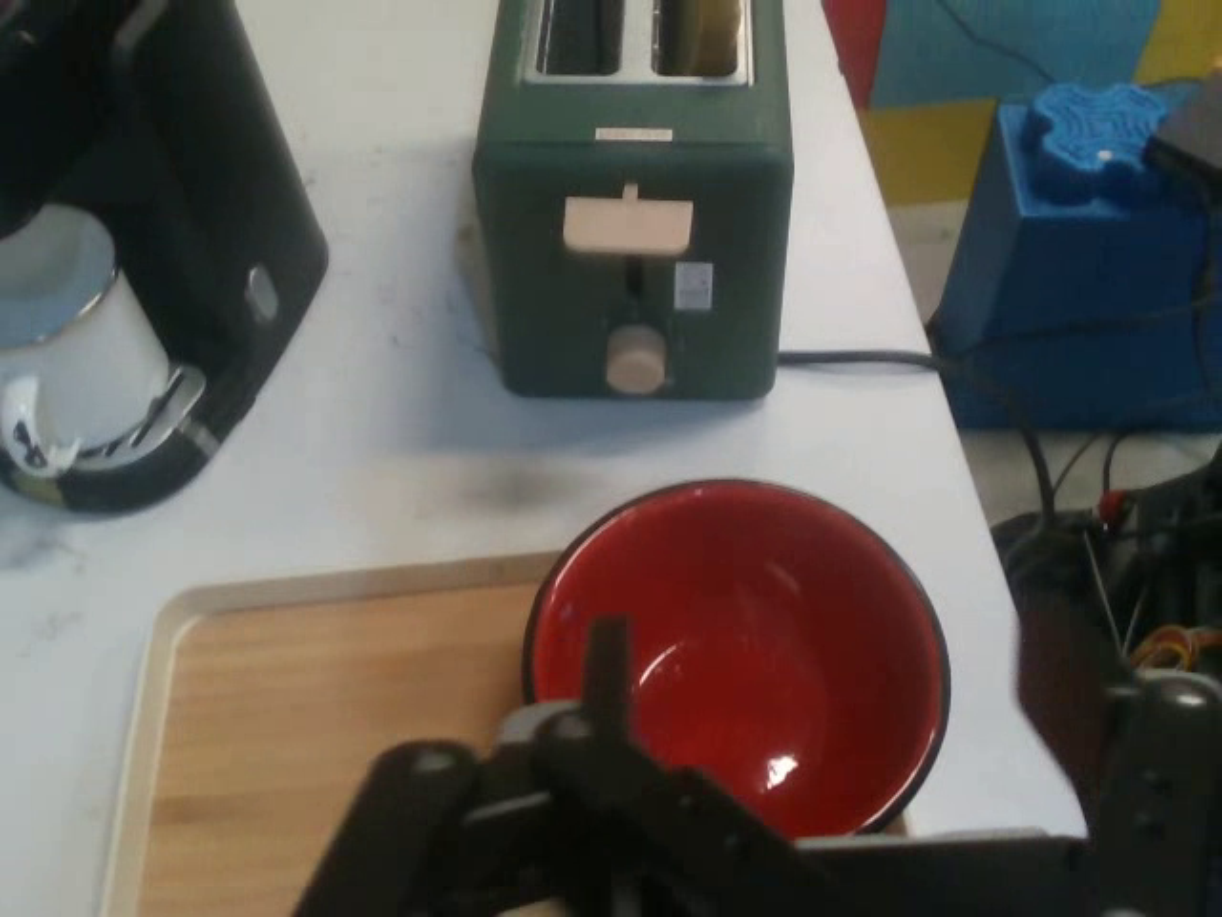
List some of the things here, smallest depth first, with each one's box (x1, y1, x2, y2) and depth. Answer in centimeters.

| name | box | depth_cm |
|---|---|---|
| green toaster | [474, 0, 794, 399] | 44.4 |
| black coffee maker | [0, 0, 327, 512] | 47.2 |
| red bowl | [523, 481, 949, 839] | 48.0 |
| wooden tray | [103, 556, 554, 917] | 48.0 |
| white mug | [0, 204, 170, 478] | 49.9 |
| blue box | [932, 84, 1222, 430] | 103.8 |

